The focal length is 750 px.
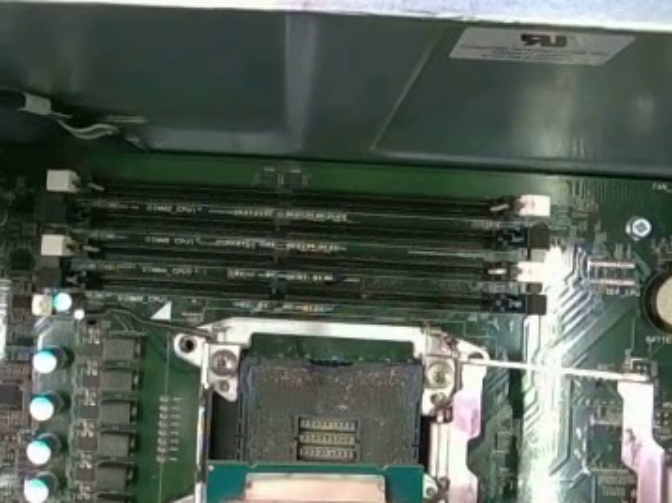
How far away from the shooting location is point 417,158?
24.5 centimetres

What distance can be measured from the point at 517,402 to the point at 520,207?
0.064m

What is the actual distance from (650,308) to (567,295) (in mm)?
27

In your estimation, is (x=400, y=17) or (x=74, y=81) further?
(x=74, y=81)

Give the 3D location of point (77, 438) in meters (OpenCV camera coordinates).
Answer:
(-0.085, 0.061, 0.237)

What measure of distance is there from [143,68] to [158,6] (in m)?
0.068

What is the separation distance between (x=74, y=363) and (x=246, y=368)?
5.7 cm

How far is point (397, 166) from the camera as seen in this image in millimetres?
251

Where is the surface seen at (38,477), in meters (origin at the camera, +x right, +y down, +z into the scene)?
(-0.096, 0.073, 0.230)

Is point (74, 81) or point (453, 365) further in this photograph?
point (453, 365)

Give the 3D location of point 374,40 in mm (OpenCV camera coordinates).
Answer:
(7, -38, 136)

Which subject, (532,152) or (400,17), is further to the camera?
(532,152)

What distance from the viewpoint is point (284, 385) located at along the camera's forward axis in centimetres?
24.1

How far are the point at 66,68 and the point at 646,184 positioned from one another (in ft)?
0.621

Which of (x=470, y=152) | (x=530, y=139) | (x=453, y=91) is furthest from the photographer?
(x=470, y=152)

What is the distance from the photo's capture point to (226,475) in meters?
0.151

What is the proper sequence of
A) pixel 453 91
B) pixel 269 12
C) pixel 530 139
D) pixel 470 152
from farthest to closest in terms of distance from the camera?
pixel 470 152
pixel 530 139
pixel 453 91
pixel 269 12

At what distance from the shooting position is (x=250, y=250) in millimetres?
244

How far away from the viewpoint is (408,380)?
0.797 ft

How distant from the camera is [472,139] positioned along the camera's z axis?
221 millimetres

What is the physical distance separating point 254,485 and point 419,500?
0.034m

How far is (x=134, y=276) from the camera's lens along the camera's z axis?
0.792 feet

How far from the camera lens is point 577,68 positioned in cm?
15.4
